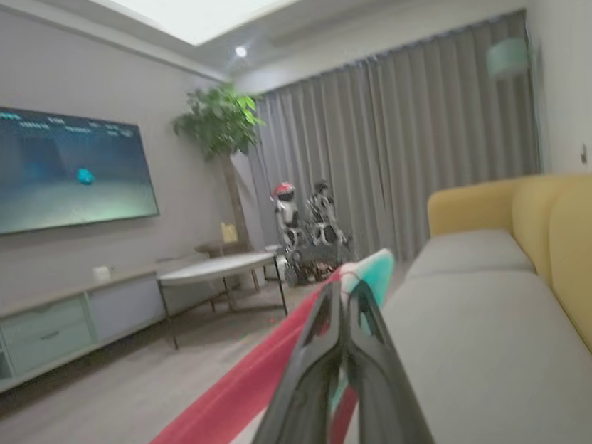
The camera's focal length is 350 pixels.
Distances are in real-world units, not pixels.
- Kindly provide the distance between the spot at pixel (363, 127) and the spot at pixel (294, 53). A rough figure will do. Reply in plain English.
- The distance from the spot at pixel (363, 127) to the spot at pixel (294, 53) is 109 centimetres.
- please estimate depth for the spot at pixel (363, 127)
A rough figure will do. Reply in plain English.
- Looking through the camera, the spot at pixel (363, 127) is about 371 centimetres away.
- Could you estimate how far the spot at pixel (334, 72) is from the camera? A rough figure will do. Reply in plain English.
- The spot at pixel (334, 72) has a depth from the camera of 381 centimetres.
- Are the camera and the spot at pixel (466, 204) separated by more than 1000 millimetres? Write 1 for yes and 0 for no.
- 1
